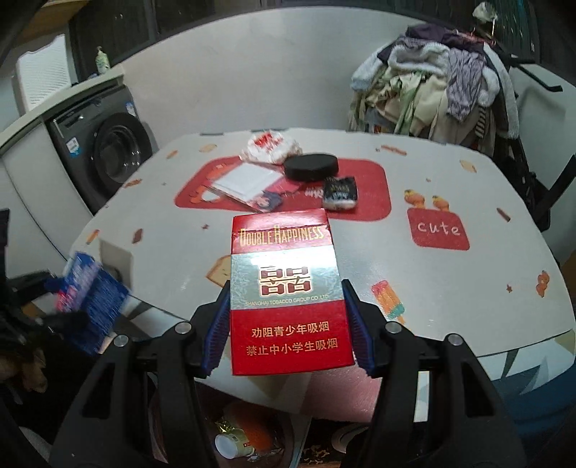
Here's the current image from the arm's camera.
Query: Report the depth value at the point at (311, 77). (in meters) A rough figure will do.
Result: around 0.95 m
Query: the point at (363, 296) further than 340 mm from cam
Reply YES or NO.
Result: NO
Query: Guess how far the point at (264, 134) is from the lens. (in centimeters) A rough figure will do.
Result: around 43 cm
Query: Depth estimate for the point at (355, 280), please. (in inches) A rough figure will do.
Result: around 9 in
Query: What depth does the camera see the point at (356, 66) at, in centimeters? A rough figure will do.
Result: around 88 cm
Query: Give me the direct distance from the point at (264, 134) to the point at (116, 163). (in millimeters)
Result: around 1080 mm
